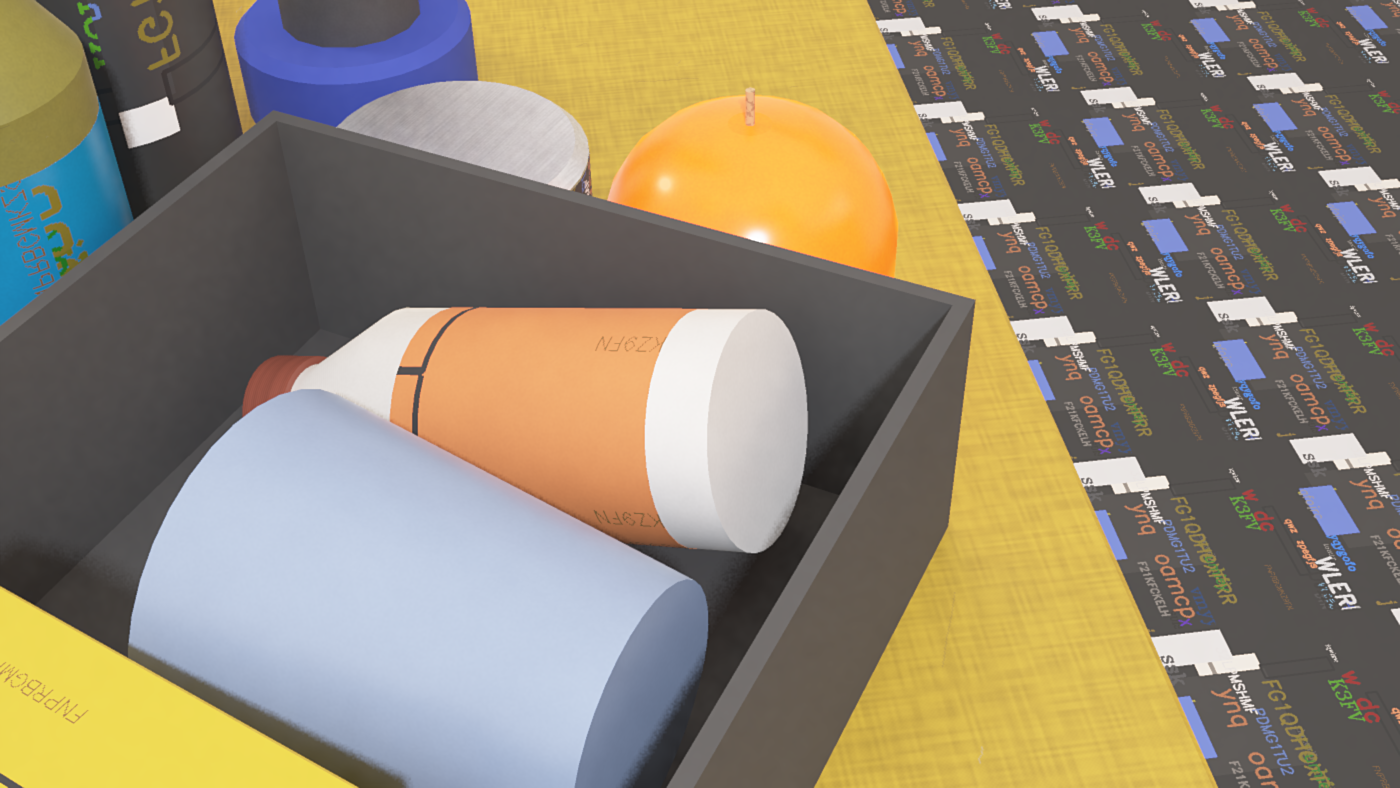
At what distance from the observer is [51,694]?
0.300 metres

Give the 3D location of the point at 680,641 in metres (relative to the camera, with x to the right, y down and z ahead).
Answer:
(-0.004, 0.050, 0.337)

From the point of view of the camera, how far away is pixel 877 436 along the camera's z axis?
0.349 metres

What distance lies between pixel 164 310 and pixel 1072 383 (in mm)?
1593

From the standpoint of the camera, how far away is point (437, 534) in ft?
1.053

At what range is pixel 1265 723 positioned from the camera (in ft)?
5.072

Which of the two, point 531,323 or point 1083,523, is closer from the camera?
point 531,323

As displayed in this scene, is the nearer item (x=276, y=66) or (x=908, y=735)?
(x=908, y=735)

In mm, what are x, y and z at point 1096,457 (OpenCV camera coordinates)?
(436, 70, 1820)

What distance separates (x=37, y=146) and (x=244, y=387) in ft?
0.315

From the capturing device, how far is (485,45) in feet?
2.055

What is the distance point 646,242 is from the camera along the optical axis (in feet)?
1.355

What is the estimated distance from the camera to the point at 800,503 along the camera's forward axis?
43.6 cm

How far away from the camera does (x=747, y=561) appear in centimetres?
42.0

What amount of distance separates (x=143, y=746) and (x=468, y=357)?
5.00 inches

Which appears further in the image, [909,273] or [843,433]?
[909,273]

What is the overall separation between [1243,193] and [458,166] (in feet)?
6.388
